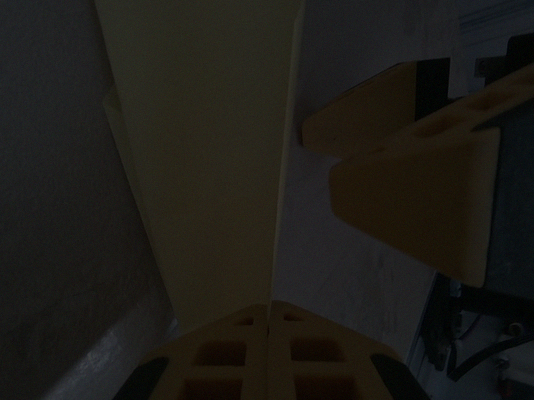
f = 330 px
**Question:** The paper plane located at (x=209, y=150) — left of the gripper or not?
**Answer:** Yes.

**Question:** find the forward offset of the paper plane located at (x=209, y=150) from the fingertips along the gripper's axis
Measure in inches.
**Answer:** 1.6 inches.

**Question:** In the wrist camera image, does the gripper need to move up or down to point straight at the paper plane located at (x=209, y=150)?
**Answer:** Up.

